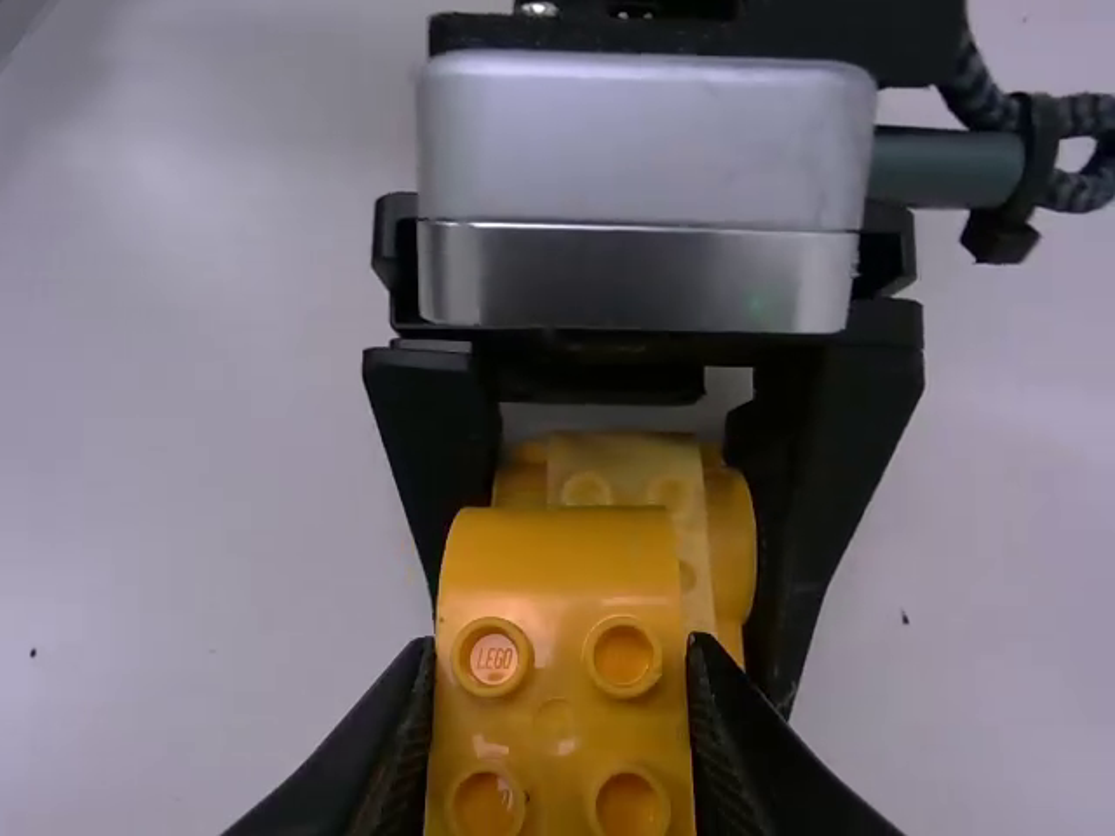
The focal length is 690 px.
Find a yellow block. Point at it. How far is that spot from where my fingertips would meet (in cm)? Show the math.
Where the fingertips would meet: at (564, 676), depth ≈ 9.5 cm
Yellow block: at (560, 695), depth ≈ 8.4 cm
Ahead = object depth − fingertip depth = 8.4 − 9.5 = -1.1 cm
Right of the fingertips ≈ -0.1 cm
Down from the fingertips ≈ -0.2 cm
Distance = √(ahead² + right² + down²) = √((-1.1)² + (-0.1)² + (-0.2)²) = 1.1 cm
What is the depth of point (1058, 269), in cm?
22.1
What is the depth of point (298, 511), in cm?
18.0
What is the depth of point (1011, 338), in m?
0.206
